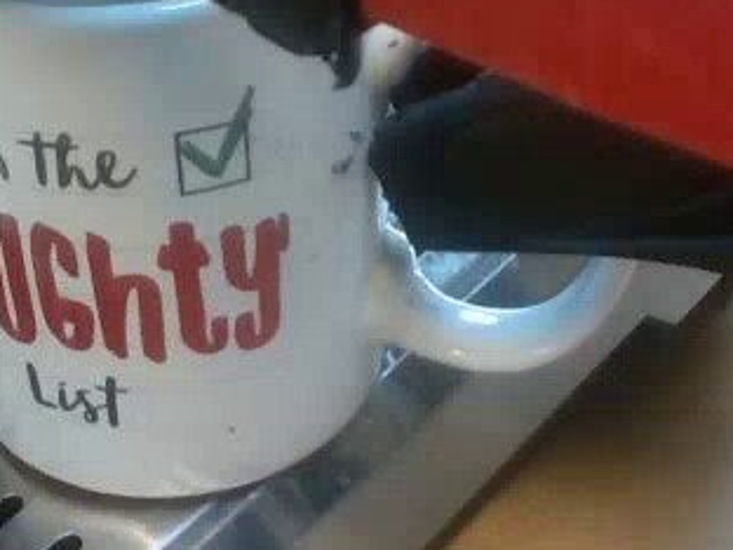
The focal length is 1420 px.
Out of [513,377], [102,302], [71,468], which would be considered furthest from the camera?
[513,377]

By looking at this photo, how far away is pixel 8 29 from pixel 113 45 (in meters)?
0.014

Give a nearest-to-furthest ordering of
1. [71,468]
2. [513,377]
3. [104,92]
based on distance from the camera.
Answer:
[104,92] → [71,468] → [513,377]

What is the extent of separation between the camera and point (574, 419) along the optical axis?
330mm

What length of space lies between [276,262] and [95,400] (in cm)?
3.9

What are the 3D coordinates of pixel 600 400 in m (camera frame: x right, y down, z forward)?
(0.054, 0.029, 0.334)

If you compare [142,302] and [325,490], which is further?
[325,490]

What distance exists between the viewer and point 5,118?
0.189m

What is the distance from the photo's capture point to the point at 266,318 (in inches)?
8.60

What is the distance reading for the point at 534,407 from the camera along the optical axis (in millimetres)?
302

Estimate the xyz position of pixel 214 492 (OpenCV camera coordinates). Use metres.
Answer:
(-0.026, 0.038, 0.243)

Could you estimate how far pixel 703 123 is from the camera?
106 millimetres

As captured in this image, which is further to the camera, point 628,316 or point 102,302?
point 628,316

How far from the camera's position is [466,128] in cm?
20.8

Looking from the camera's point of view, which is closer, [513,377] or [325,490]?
[325,490]

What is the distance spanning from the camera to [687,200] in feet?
0.632

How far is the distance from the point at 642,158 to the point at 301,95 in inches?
1.83

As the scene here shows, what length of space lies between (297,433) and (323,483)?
13mm

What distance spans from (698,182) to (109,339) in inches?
3.48

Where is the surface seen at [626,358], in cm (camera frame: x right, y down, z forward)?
(6.2, 2.0, 34.5)

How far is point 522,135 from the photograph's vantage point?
0.668 ft

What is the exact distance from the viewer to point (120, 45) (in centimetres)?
17.9

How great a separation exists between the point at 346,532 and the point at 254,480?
0.071 ft
